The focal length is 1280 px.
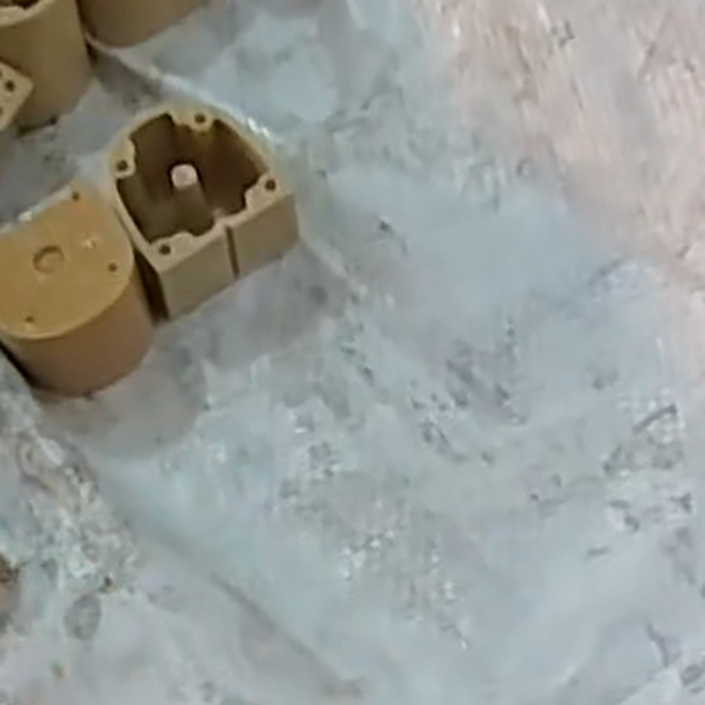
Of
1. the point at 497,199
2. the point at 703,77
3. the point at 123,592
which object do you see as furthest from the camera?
the point at 497,199

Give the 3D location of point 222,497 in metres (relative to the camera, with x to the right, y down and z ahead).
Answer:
(-0.037, 0.041, 0.358)

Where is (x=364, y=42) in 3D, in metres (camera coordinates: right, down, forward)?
(0.004, -0.101, 0.424)

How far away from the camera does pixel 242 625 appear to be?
1.068 ft

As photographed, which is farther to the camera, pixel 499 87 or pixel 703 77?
pixel 499 87

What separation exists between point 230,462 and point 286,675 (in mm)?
70

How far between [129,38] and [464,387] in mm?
171

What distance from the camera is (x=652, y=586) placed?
346 millimetres

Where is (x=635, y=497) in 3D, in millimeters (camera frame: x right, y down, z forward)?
(79, 40, 359)

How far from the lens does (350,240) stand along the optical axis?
15.40 inches

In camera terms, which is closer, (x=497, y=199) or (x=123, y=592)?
(x=123, y=592)

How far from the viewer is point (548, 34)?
39.4 centimetres

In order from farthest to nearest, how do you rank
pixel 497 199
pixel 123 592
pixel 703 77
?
1. pixel 497 199
2. pixel 703 77
3. pixel 123 592

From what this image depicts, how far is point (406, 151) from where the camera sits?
417mm

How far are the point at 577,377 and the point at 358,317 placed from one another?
6.7 centimetres

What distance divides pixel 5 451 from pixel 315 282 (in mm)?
107

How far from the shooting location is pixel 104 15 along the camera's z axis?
42.9cm

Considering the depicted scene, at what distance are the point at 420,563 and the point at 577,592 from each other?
0.043 metres

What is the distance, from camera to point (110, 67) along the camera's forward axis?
0.432m

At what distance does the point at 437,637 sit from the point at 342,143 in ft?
0.542

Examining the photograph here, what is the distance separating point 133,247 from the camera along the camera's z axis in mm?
354

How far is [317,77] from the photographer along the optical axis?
1.415 ft

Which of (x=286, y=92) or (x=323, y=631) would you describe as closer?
(x=323, y=631)
